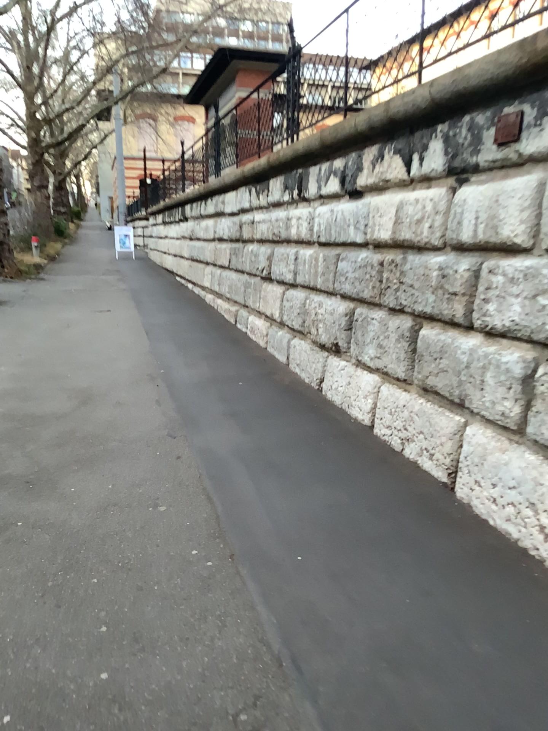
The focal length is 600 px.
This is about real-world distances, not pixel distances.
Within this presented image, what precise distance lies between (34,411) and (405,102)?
3.60 metres

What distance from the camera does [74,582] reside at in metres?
2.56

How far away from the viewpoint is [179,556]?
275 cm

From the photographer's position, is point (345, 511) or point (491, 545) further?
point (345, 511)

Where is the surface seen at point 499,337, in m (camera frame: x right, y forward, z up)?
(1.20, 3.20, 0.11)

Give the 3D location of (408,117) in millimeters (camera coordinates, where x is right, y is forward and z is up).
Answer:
(901, 4020, 1600)

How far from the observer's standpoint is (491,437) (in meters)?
3.22

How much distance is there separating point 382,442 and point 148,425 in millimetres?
1710

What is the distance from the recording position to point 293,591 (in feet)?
8.14

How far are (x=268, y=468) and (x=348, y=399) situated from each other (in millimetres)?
1385

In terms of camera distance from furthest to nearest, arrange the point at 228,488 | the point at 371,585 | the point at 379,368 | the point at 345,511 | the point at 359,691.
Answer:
the point at 379,368
the point at 228,488
the point at 345,511
the point at 371,585
the point at 359,691

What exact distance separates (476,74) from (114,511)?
306 centimetres

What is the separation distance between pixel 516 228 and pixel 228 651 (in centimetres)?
239

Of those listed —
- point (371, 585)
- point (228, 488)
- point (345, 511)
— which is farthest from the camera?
point (228, 488)

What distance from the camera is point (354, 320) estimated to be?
489 cm

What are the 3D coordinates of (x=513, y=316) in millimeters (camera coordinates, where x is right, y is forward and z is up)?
(1238, 3102, 208)

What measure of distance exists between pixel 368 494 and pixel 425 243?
5.49 feet

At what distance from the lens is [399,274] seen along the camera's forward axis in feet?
13.9

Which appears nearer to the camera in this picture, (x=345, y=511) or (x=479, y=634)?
(x=479, y=634)

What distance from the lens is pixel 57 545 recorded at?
286cm

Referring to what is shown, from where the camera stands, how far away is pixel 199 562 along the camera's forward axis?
270 cm

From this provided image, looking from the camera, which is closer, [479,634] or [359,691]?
[359,691]

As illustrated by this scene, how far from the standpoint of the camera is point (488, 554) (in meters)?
2.78
